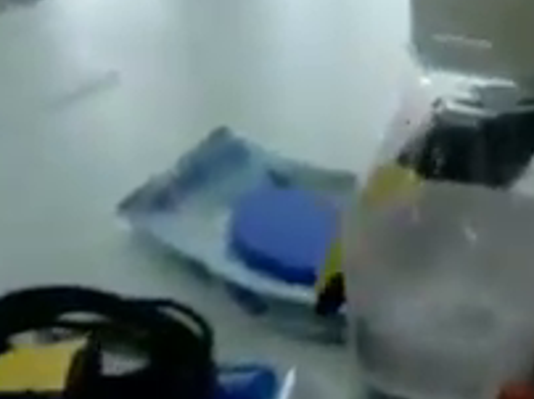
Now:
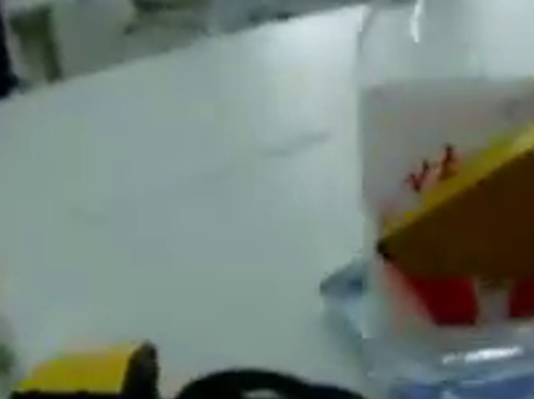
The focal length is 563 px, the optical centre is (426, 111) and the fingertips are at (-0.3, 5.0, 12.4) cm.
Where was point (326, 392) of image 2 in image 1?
[144, 306]
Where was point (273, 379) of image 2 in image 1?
[84, 297]
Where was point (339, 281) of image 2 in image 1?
[140, 200]
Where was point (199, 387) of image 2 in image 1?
[0, 308]
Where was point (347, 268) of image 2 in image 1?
[146, 187]
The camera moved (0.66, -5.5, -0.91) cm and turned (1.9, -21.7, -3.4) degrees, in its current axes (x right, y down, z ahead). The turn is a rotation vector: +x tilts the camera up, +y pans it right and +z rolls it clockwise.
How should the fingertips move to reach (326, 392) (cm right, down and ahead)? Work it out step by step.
Match in image 1: (144, 306)
Lens distortion: too large to triangulate
Estimated depth: about 25.9 cm
Right of the camera: about -5.1 cm
Down from the camera: about 14.4 cm
From the fingertips = (right, down, depth) - fingertips = (-5.1, 14.4, 25.9) - (-0.3, 5.0, 12.4) = (-4.8, 9.4, 13.5) cm
Between the fingers? no
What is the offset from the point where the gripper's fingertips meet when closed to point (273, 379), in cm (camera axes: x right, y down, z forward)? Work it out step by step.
Match in image 1: (84, 297)
Lens distortion: too large to triangulate
Estimated depth: about 26.1 cm
Right of the camera: about -8.0 cm
Down from the camera: about 13.9 cm
From the fingertips = (right, down, depth) - fingertips = (-8.0, 13.9, 26.1) - (-0.3, 5.0, 12.4) = (-7.7, 8.9, 13.7) cm
Between the fingers? no
